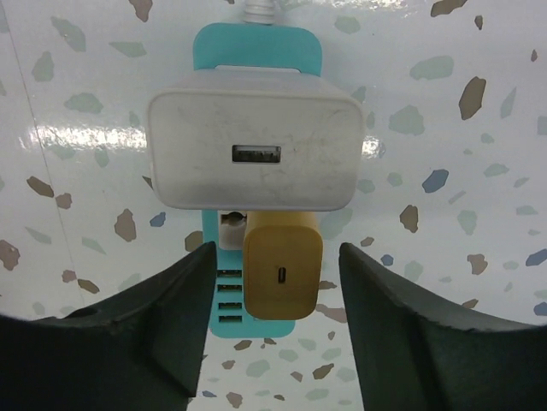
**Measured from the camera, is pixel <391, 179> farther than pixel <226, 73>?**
Yes

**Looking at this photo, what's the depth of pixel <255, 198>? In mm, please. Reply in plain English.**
Roughly 91 mm from the viewpoint.

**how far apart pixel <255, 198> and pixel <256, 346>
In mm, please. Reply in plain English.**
~180 mm

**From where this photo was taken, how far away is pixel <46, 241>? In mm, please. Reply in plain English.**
That's 190 mm.

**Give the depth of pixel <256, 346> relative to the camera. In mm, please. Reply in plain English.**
240 mm from the camera.

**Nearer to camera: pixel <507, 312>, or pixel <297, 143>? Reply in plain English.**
Pixel <297, 143> is the nearer one.

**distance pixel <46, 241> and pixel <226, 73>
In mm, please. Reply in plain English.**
approx 155 mm

